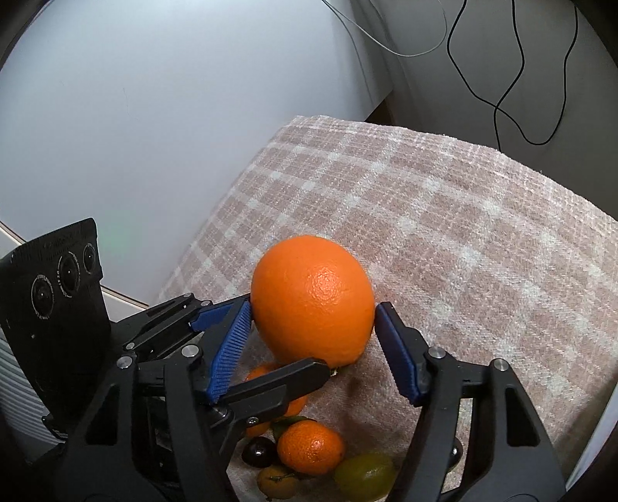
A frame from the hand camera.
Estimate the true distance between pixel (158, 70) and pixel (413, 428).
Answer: It comes to 37.4 centimeters.
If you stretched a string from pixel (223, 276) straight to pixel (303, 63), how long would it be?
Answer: 31.7 centimeters
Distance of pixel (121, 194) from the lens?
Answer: Its depth is about 20.3 centimeters.
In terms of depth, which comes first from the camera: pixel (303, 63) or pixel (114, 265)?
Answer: Pixel (114, 265) is nearer.
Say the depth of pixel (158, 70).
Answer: Its depth is about 16.7 centimeters.
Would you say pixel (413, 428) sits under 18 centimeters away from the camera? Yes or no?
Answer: Yes.
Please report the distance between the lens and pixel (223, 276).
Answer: 21.0 centimeters, roughly.
